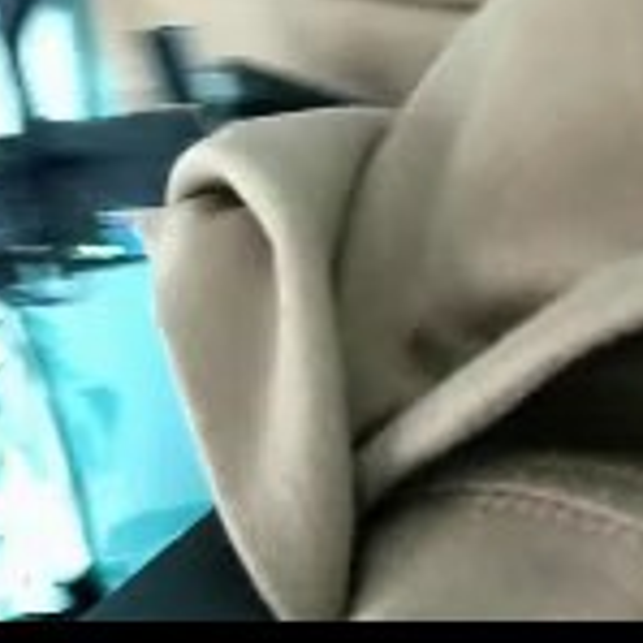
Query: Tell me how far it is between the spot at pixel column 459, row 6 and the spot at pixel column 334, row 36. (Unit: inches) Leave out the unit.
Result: 3
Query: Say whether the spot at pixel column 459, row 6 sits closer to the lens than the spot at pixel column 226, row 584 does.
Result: No.
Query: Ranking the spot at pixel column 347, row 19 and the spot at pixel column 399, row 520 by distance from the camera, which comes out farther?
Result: spot at pixel column 347, row 19
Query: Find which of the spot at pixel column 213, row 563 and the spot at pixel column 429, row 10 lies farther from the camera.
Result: spot at pixel column 429, row 10
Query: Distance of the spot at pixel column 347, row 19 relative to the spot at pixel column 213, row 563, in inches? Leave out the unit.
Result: 13
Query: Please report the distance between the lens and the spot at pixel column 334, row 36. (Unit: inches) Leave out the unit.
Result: 16
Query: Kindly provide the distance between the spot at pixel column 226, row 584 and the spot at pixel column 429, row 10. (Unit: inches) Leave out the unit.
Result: 12
